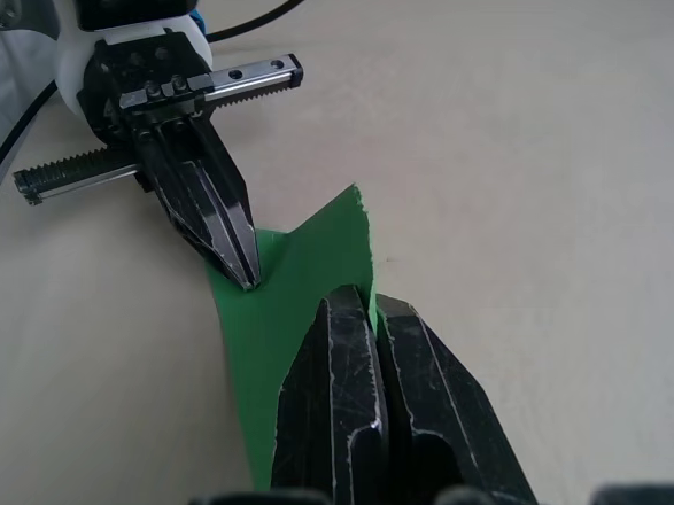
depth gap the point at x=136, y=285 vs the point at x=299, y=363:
0.108 meters
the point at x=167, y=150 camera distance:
0.176 meters
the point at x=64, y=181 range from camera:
0.174 meters
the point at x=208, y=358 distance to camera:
0.157 meters
